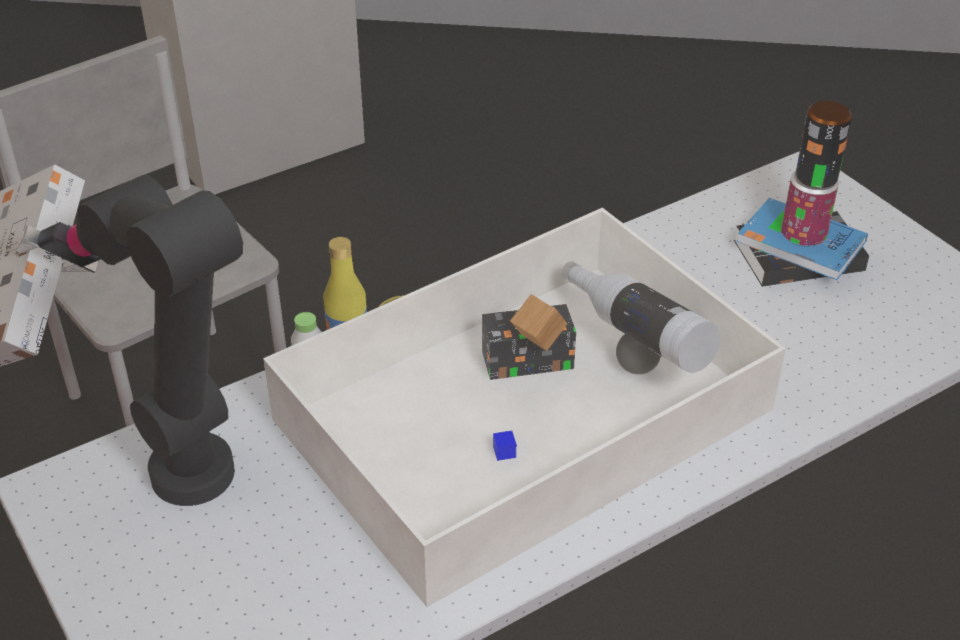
Operator: Tell me the distance from the viewpoint to the bottle at (649, 317). [m]
Robot: About 1.84 meters.
Operator: depth of the can at (808, 213)
[m]
Robot: About 2.07 meters.
Operator: Which object has the greater depth, the surface at (525, 307) or the surface at (277, 348)?
Robot: The surface at (277, 348).
Operator: I want to know how far the cube at (538, 322) is from the camera. [m]
Robot: About 1.85 meters.
Operator: Depth check: is the surface at (550, 556) in front of the book at (811, 257) from the camera's point of view?
Robot: Yes.
Operator: How far off is the surface at (379, 580) from whoever took this picture? [m]
Robot: About 1.68 meters.
Operator: Distance, the book at (811, 257) to the bottle at (649, 317)? [m]
Robot: About 0.40 meters.
